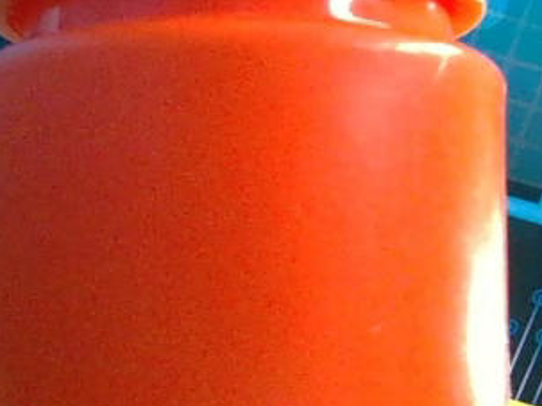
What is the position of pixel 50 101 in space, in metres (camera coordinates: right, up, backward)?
(-0.016, 0.008, -0.051)

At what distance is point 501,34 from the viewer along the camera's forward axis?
64.0cm

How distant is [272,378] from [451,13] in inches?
1.41

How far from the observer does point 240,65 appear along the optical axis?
0.048 meters

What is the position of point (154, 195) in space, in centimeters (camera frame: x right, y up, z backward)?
(-0.8, 0.1, -4.9)

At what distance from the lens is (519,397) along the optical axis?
73.8cm

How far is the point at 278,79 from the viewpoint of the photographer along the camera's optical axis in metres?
0.048

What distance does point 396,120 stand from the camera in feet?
0.169

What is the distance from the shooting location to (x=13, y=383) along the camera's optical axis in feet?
0.174

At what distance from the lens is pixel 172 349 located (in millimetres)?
49

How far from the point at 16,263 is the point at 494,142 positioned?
0.041 meters

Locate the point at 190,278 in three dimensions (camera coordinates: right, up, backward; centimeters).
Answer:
(-0.6, -0.5, -4.9)

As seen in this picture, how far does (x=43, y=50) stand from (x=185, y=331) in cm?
2.4

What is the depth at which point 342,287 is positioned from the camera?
0.050 meters

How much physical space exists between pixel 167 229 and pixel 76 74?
13 millimetres

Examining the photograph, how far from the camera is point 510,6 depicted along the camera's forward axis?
0.634 meters
